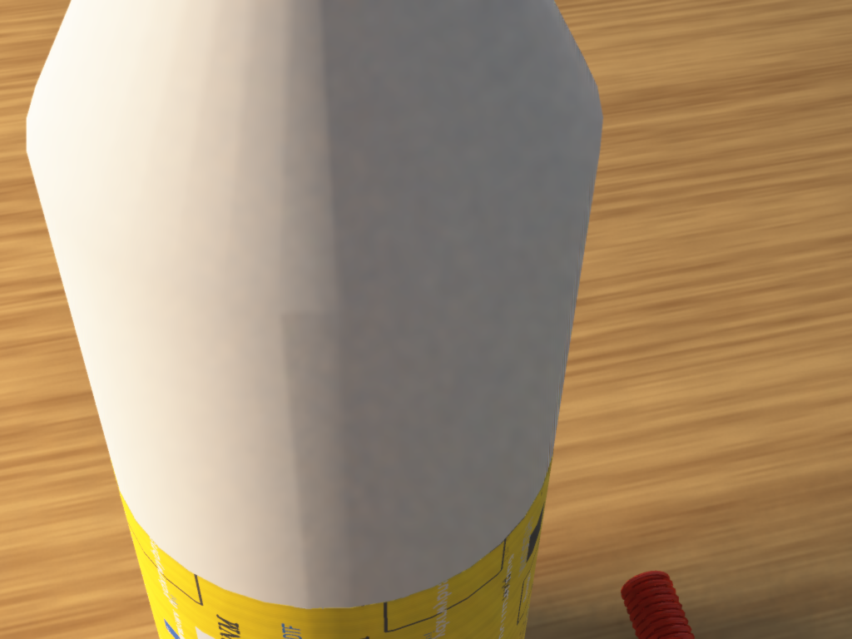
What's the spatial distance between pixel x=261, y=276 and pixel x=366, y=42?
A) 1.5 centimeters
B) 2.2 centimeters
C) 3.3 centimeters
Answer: C
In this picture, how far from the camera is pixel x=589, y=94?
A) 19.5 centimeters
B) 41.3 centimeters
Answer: A
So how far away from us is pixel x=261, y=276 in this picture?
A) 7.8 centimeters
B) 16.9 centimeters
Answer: B
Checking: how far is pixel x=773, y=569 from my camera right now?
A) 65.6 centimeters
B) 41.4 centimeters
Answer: B
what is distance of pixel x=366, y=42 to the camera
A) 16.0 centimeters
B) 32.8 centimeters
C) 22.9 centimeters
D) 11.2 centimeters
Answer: A
